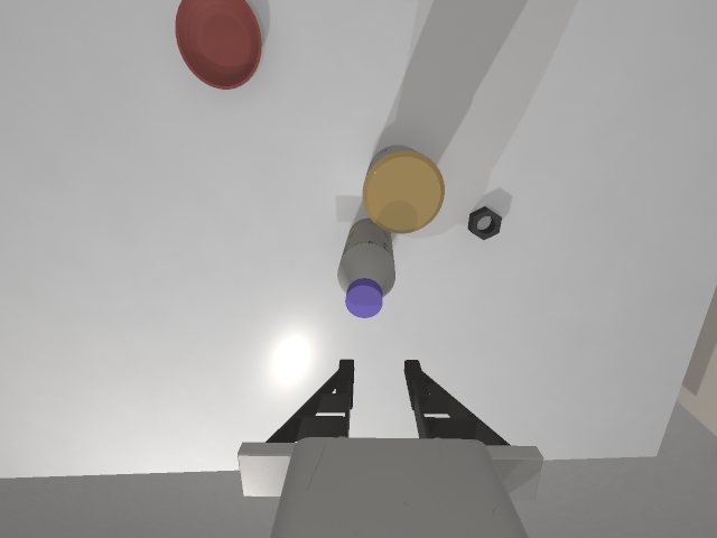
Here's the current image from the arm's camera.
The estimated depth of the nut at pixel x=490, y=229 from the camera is 36.7 cm.
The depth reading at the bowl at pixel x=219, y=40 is 31.2 cm.
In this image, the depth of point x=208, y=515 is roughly 210.9 cm.
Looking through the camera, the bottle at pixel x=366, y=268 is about 26.4 cm away.
